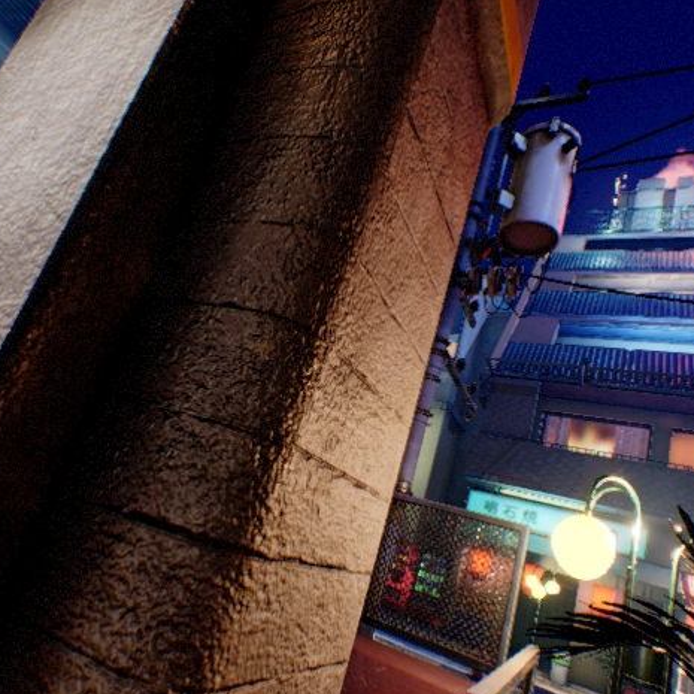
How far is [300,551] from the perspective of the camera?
174 centimetres

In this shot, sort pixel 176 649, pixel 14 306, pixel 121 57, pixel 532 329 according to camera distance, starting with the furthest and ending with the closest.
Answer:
pixel 532 329
pixel 121 57
pixel 14 306
pixel 176 649

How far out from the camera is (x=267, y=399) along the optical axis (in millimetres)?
1620

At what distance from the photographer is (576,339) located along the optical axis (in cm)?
1669

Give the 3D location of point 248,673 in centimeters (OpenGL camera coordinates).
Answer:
(-33, -111, -151)

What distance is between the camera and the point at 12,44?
32835mm

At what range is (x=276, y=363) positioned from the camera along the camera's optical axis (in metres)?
1.67

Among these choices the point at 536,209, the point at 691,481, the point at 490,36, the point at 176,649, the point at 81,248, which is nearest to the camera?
the point at 176,649

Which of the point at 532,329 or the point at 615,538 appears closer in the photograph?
the point at 615,538

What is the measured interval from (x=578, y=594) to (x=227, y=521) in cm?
1383

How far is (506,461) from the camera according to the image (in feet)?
41.7

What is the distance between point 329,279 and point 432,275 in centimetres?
105

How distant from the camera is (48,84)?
94.8 inches

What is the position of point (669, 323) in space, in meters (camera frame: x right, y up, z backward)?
(9.70, 0.65, -14.80)

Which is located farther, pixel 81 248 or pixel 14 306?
pixel 81 248

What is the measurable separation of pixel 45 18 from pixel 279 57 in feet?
5.30

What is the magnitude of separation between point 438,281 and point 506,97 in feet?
4.89

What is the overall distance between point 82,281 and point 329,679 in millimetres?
1987

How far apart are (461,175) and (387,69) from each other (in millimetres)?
996

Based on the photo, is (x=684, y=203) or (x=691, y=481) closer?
(x=691, y=481)

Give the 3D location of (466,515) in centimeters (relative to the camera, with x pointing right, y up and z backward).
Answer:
(104, -148, -406)

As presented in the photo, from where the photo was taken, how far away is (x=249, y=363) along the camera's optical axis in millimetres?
1657

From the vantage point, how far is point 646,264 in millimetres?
18281
